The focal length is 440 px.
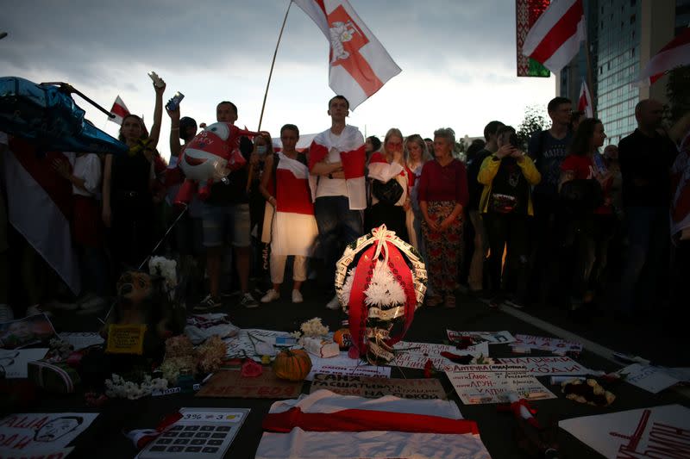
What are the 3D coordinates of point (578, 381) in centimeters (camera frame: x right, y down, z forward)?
(149, 98, 284)

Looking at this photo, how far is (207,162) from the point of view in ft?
14.5

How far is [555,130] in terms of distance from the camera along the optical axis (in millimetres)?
5320

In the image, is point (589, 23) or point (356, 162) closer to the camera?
point (356, 162)

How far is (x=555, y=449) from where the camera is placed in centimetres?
206

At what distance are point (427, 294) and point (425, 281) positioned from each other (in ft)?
8.00

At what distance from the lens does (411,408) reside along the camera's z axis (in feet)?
8.28

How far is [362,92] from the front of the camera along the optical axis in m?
5.63

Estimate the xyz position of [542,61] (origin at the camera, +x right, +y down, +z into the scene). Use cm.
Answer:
(282, -241, 635)

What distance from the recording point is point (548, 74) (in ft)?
29.2

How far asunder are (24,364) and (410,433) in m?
2.84

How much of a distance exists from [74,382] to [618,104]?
4988 cm

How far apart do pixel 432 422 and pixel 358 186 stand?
126 inches

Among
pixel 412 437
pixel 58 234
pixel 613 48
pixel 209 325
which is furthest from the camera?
pixel 613 48

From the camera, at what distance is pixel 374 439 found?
219 cm

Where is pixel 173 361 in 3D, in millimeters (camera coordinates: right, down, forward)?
(-1201, 926, 3109)

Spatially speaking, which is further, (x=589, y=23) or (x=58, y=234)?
(x=589, y=23)

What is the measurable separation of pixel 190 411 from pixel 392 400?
3.85 feet

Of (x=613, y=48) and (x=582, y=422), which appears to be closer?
(x=582, y=422)

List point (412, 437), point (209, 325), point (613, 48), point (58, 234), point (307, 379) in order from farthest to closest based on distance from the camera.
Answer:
point (613, 48) > point (58, 234) > point (209, 325) > point (307, 379) > point (412, 437)

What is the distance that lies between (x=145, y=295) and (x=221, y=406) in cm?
107

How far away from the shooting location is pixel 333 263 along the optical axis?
541 cm

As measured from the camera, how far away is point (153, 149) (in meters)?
5.41
